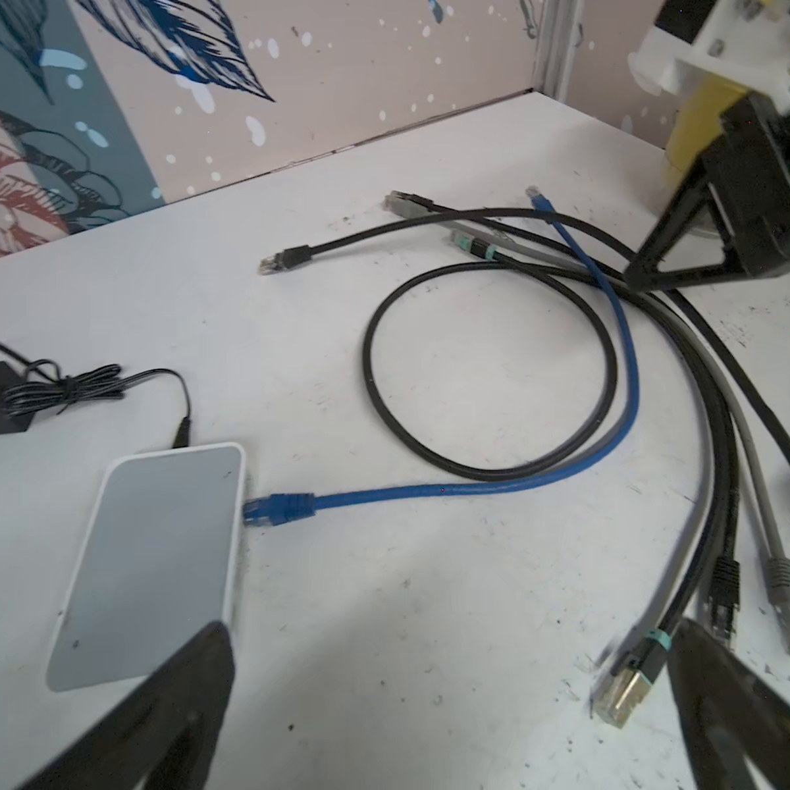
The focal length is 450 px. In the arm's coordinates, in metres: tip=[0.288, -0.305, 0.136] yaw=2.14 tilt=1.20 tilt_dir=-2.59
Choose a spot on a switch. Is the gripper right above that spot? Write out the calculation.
Switch: pixel (153, 547)
Going straight down, the gripper lands at: (432, 727)
Error right in the image ≈ -0.131 m
Error up in the image ≈ 0.062 m
Image right, in the arm's axes = (cos(yaw), sin(yaw)) = (cos(2.14), sin(2.14)) = (-0.539, 0.842)
Image up, in the arm's axes = (-sin(yaw), cos(yaw)) = (-0.842, -0.539)
Move = error right × image right + error up × image up = -0.131 × (-0.539, 0.842) + 0.062 × (-0.842, -0.539) = (0.018, -0.144) m
Target = tip + move = (0.288, -0.305) + (0.018, -0.144) = (0.306, -0.449) m
Distance to move = √(0.018² + (-0.144)²) = 0.145 m
Lined up (within 0.02 m)? 0.145 ≥ 0.02, so no
